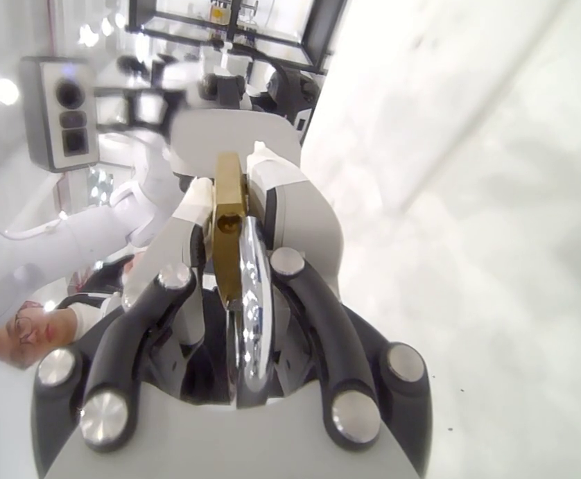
Comparing the spot at pixel (44,402) with the spot at pixel (480,410), the object at greater depth is the spot at pixel (480,410).
Comparing the spot at pixel (55,68) with the spot at pixel (552,262), the object at greater depth is the spot at pixel (552,262).
Comparing the spot at pixel (48,14) with the spot at pixel (444,202), the object at greater depth is the spot at pixel (48,14).
The actual distance between the spot at pixel (55,68) and the spot at pixel (444,202) is close to 0.268 m.
Measured from the camera, the spot at pixel (318,299) is 0.081 m away.
Between the spot at pixel (552,262) and the spot at pixel (48,14), the distance is 5.479 m.
The spot at pixel (44,402) and the spot at pixel (318,299) sit about 0.061 m from each other.
